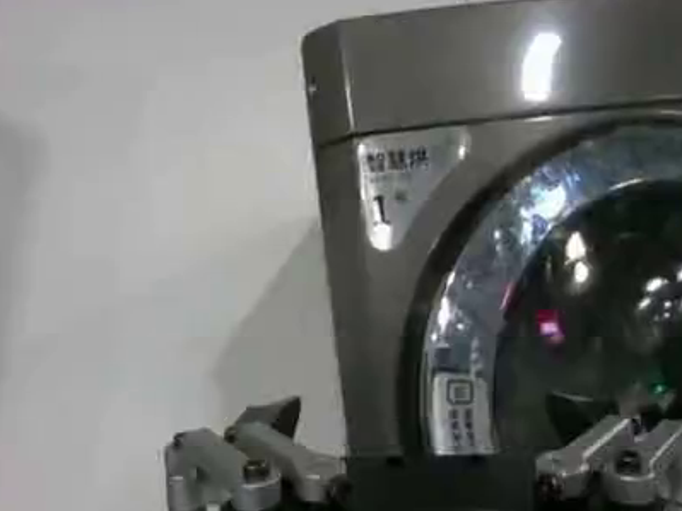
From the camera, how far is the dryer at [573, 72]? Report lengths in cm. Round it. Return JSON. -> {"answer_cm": 62}
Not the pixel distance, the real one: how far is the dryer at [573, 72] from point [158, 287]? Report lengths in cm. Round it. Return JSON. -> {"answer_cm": 101}
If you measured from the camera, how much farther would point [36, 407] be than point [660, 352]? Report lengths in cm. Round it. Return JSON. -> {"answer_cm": 66}
